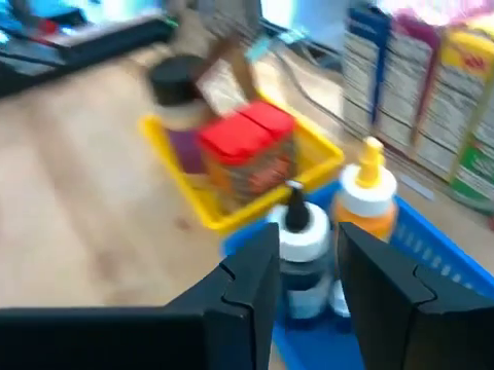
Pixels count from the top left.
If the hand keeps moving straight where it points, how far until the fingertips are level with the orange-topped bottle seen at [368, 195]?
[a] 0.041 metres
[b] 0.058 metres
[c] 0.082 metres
b
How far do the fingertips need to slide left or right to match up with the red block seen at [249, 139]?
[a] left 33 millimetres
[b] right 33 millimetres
a
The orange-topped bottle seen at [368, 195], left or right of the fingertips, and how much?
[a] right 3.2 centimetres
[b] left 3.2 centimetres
a
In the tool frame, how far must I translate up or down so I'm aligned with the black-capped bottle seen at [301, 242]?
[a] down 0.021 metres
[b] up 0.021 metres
a
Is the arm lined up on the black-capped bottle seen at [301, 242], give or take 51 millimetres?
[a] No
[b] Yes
b
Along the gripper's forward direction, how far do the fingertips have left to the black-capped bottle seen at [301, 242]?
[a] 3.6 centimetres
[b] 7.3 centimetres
a
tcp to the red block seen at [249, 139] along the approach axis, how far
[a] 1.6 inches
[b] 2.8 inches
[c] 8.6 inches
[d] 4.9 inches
d
